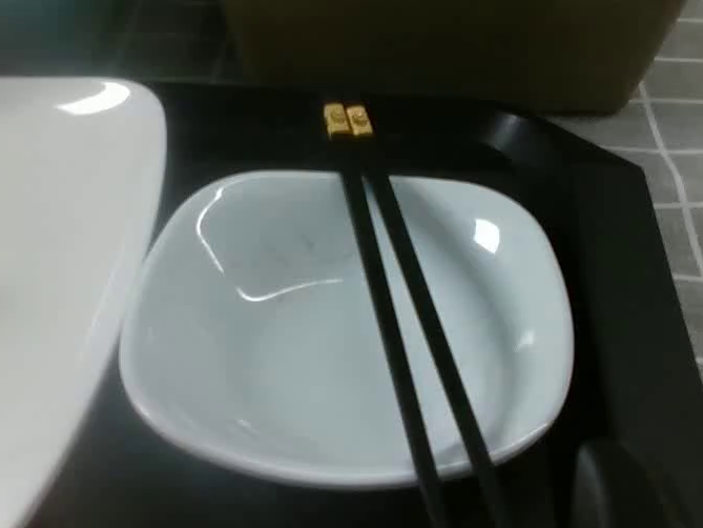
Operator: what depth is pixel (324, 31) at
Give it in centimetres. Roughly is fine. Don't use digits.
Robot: thirty-eight centimetres
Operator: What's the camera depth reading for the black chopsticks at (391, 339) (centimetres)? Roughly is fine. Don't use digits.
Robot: twenty-eight centimetres
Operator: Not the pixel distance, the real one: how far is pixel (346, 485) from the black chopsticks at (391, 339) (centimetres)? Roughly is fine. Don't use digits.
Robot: six centimetres
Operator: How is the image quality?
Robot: The image is dim and somewhat soft, with bright reflections on the glossy surfaces.
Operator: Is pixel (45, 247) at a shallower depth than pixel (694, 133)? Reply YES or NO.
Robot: YES
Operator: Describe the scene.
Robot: A white rounded-square bowl sits on a black surface with two black, gold-tipped chopsticks lying across it. Part of another white dish is visible on the left. A dark brownish object stands behind, and grey tiles with pale lines show at the right.
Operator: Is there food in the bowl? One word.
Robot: No
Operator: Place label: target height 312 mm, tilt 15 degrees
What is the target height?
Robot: 312 mm
